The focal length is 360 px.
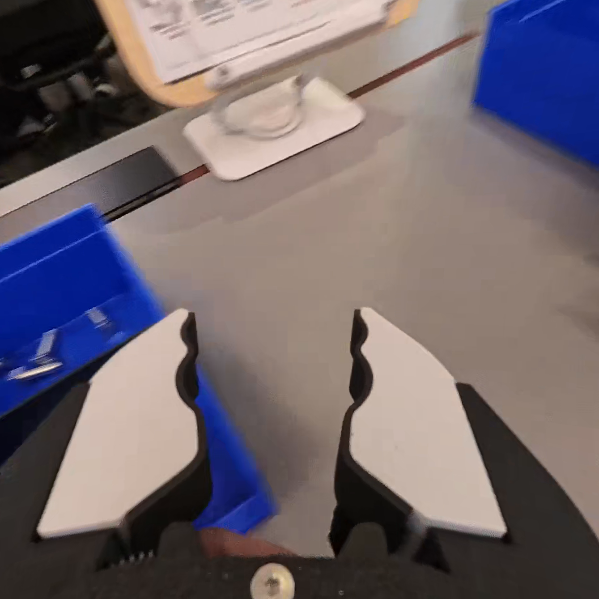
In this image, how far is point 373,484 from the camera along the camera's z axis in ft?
0.211

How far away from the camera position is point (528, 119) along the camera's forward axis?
48.7 cm

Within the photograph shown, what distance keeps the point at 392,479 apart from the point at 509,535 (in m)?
0.019

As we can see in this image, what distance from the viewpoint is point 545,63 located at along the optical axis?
440mm

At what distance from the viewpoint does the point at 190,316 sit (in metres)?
0.117

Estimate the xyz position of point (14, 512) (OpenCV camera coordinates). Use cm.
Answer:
(-4.9, 3.7, 5.5)

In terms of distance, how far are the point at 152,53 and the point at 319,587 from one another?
16.84 inches

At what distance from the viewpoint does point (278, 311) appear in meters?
0.366

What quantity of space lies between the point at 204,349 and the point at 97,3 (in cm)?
31.6

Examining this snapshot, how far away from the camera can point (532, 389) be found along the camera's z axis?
0.305 m

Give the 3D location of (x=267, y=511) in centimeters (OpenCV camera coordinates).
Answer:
(-2.1, 13.7, 21.7)

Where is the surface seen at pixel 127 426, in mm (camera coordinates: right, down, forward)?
(-38, 28, 74)

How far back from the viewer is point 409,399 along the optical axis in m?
0.085

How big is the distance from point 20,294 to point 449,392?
14.81 inches

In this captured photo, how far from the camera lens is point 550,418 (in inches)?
11.43

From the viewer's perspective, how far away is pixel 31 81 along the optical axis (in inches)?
55.33
